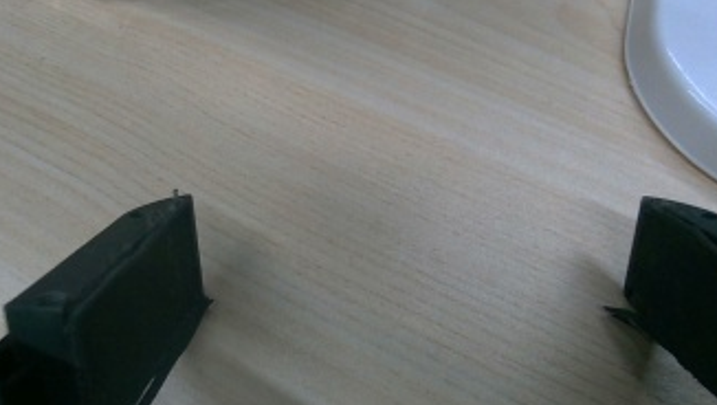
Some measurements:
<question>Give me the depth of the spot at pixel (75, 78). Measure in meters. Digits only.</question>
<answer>0.126</answer>
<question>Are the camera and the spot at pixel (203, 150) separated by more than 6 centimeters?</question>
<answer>yes</answer>
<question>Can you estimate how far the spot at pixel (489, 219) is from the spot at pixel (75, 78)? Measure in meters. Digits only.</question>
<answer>0.112</answer>
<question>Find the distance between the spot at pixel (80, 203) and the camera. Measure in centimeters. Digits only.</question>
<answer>11.0</answer>
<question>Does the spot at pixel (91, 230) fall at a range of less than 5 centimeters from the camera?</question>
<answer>no</answer>
